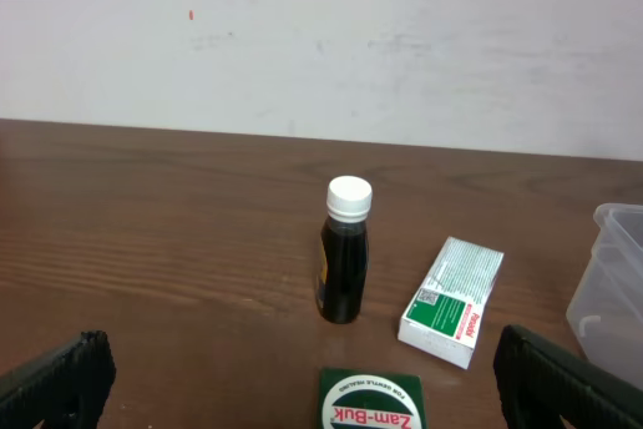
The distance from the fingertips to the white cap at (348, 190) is 18.0cm.
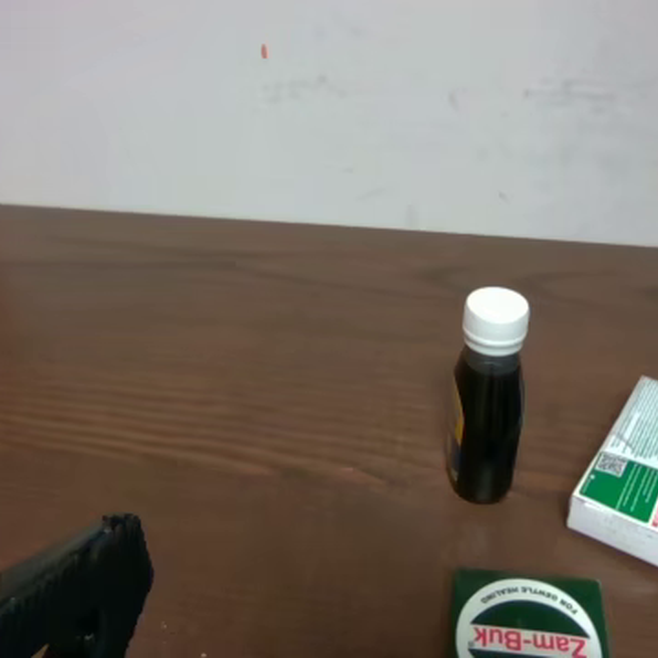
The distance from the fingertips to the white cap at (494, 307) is 18.0cm.
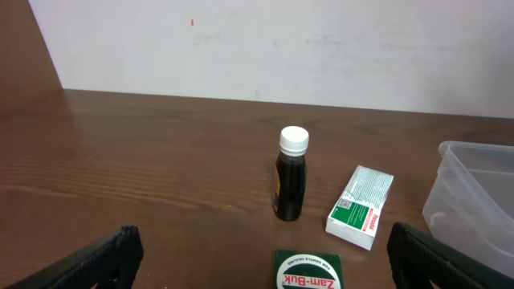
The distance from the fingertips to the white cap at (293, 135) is 18.1cm.
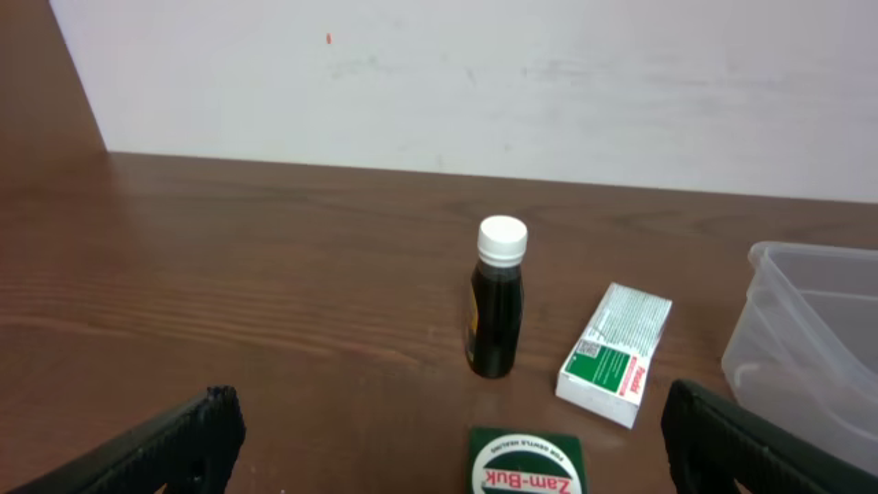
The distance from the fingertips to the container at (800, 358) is 26.9cm.
